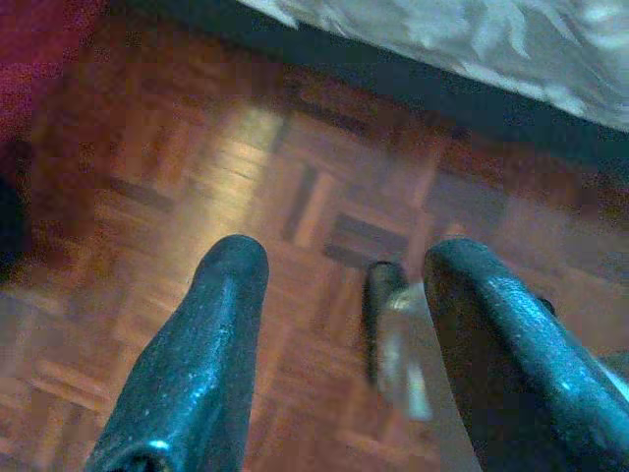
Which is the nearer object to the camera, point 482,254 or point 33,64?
point 482,254

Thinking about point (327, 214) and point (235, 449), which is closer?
point (235, 449)

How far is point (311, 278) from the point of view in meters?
0.648

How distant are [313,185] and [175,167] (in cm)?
23.3

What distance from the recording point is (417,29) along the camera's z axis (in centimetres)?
37.8

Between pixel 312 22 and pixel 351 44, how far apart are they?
52 millimetres

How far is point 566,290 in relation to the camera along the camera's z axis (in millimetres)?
642

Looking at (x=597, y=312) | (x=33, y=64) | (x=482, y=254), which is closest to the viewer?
(x=482, y=254)

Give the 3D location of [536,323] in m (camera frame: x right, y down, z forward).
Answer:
(0.036, 0.014, 0.065)

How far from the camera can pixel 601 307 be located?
0.641 meters

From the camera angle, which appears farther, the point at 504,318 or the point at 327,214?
the point at 327,214

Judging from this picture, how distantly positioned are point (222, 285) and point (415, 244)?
0.604 metres

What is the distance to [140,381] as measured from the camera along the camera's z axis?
2.31 inches

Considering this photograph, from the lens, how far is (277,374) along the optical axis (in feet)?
2.127

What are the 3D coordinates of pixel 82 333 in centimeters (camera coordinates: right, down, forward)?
(-40.0, 16.3, 66.3)

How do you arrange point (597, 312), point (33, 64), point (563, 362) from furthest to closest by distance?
point (597, 312), point (33, 64), point (563, 362)

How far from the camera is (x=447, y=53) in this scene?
0.397 metres

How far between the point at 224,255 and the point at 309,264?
56.0 cm

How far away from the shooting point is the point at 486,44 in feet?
1.204

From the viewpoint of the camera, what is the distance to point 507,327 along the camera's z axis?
0.065m

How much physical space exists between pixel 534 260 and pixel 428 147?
0.251 metres

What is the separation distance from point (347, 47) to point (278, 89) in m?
0.212

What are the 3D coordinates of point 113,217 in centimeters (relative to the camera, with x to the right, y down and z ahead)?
(-34.5, -3.3, 66.1)
